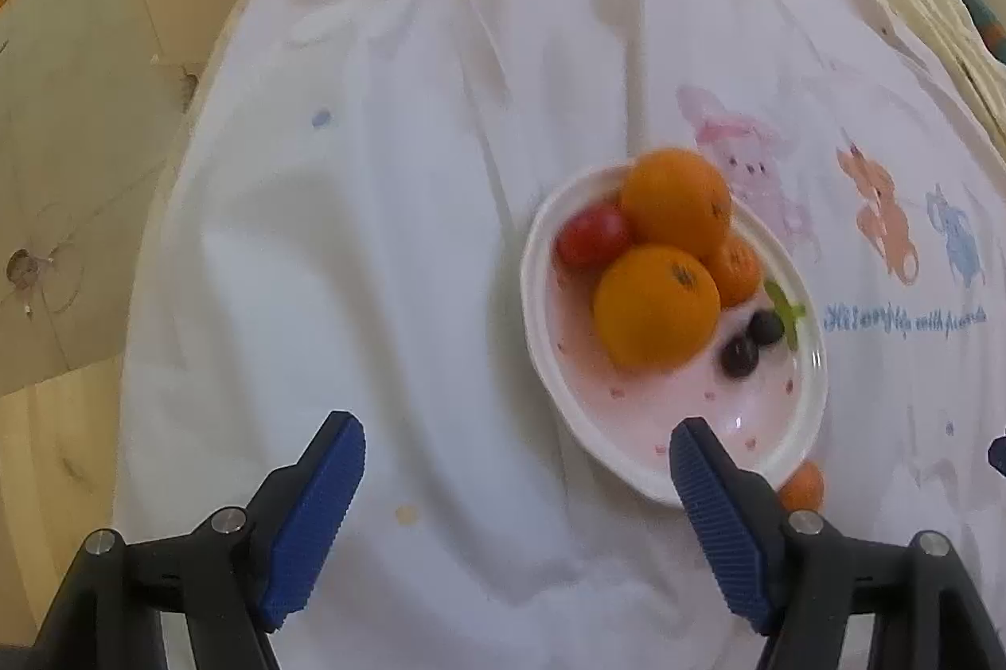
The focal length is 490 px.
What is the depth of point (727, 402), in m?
0.25
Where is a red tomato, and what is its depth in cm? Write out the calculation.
Pixel: (598, 234)
Opposite edges: (561, 259), (625, 216)
Apparent size = √((625 - 561)² + (259 - 216)²) = 77 px
Physical size ≈ 3.9 cm
Depth = focal length · physical size / apparent size = 490 · 3.9 / 77 = 24.8 cm
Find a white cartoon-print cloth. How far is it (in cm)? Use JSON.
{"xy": [493, 11], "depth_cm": 30.3}
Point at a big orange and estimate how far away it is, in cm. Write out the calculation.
Pixel: (656, 302)
Opposite edges: (656, 244), (656, 369)
Apparent size = 369 - 244 = 125 px
Physical size ≈ 5.8 cm
Depth = focal length · physical size / apparent size = 490 · 5.8 / 125 = 22.7 cm
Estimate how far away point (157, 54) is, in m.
0.64
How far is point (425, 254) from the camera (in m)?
0.22
